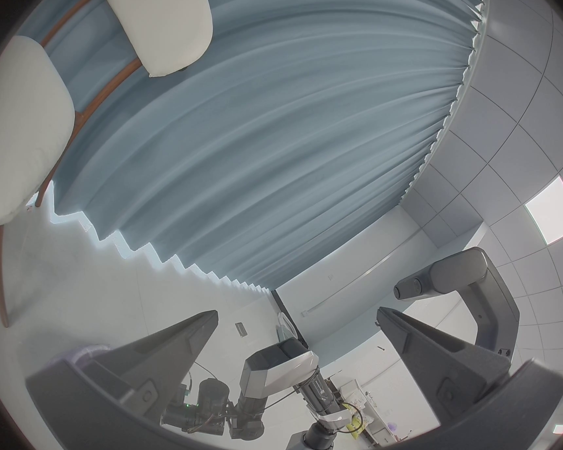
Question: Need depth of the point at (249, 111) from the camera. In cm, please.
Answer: 50.6 cm

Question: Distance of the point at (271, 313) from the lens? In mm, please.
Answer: 2081 mm

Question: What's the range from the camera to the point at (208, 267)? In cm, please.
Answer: 120.4 cm

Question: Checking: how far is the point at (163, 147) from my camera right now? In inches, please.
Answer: 18.9 in

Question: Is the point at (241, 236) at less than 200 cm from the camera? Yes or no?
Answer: Yes

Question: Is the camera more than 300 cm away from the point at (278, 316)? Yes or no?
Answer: No

